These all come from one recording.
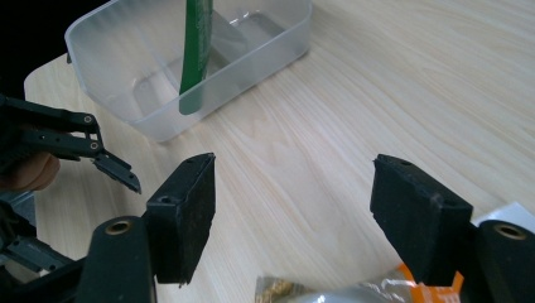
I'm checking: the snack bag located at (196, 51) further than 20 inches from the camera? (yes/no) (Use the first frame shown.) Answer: no
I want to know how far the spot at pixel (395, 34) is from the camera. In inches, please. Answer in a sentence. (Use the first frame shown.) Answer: In camera coordinates, the spot at pixel (395, 34) has a depth of 12.3 inches.
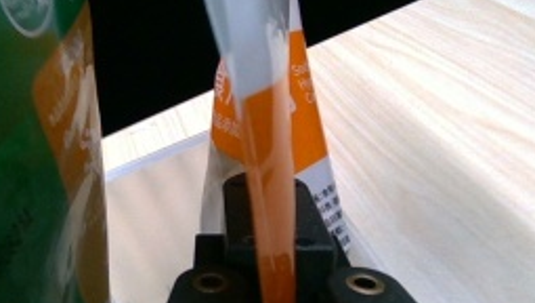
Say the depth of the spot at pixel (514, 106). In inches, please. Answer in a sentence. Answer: Looking through the camera, the spot at pixel (514, 106) is about 11.3 inches away.
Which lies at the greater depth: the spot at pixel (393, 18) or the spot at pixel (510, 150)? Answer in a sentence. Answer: Between the spot at pixel (510, 150) and the spot at pixel (393, 18), the one that lies farther from the camera is the spot at pixel (393, 18).
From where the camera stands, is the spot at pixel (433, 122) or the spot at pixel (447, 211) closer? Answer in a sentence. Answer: Comparing the spot at pixel (433, 122) with the spot at pixel (447, 211), the nearer to the camera is the spot at pixel (447, 211).
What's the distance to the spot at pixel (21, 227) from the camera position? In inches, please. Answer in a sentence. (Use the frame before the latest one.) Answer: The picture puts the spot at pixel (21, 227) at a depth of 7.4 inches.
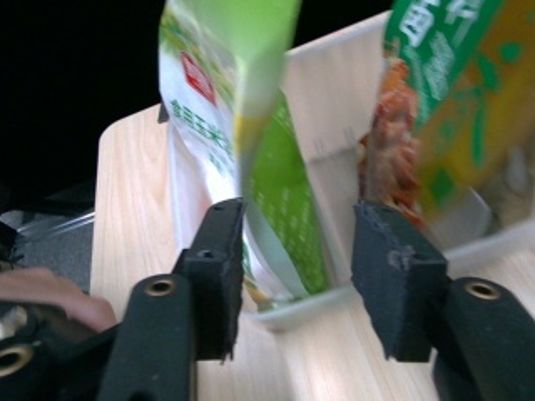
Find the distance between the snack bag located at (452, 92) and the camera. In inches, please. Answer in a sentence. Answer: The range from the camera to the snack bag located at (452, 92) is 6.0 inches.
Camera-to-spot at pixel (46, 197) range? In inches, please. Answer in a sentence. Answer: As far as I can tell, the spot at pixel (46, 197) is 44.3 inches from the camera.
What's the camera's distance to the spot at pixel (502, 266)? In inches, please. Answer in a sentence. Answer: Relative to the camera, the spot at pixel (502, 266) sits at a depth of 8.7 inches.
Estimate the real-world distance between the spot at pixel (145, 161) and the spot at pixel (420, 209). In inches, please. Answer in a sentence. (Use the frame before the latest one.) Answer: The distance separating the spot at pixel (145, 161) and the spot at pixel (420, 209) is roughly 7.0 inches.
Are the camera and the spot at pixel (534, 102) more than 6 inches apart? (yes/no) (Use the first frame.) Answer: yes
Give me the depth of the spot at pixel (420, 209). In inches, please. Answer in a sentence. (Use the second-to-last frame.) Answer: The camera is separated from the spot at pixel (420, 209) by 9.8 inches.
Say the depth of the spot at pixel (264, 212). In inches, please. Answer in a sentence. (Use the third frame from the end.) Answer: The camera depth at the spot at pixel (264, 212) is 9.4 inches.
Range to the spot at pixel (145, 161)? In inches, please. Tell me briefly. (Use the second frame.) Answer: The spot at pixel (145, 161) sits 12.3 inches from the camera.
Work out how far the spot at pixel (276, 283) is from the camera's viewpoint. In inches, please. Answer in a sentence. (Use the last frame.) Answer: The camera sees the spot at pixel (276, 283) at a depth of 7.3 inches.
